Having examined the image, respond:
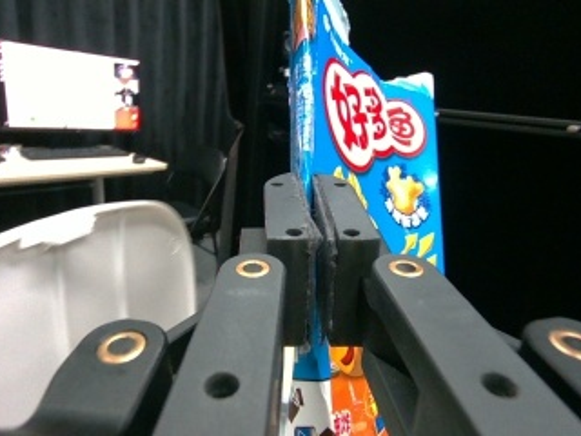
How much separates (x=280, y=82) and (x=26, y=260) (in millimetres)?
1503

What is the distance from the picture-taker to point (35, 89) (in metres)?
1.640

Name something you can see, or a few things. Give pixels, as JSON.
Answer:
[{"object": "thin box", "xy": [380, 155]}]

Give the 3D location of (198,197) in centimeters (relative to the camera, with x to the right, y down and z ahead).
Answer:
(-57.2, -13.0, 243.6)

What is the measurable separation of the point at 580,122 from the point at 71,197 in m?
2.190

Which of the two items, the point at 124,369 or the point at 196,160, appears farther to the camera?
the point at 196,160

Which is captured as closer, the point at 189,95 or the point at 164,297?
the point at 164,297

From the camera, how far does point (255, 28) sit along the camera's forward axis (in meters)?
1.437

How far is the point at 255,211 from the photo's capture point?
166.7 cm

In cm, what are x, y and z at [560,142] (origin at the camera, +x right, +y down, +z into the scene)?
(64.9, -18.2, 96.5)

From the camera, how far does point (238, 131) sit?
157.1 cm

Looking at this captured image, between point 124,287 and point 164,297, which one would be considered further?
point 164,297

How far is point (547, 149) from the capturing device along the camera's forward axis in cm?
98.2

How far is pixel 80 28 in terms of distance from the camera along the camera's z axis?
6.219 ft

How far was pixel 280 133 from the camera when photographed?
1.564m

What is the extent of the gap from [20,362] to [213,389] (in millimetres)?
111

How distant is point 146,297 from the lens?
189 millimetres

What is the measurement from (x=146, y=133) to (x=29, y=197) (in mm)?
748
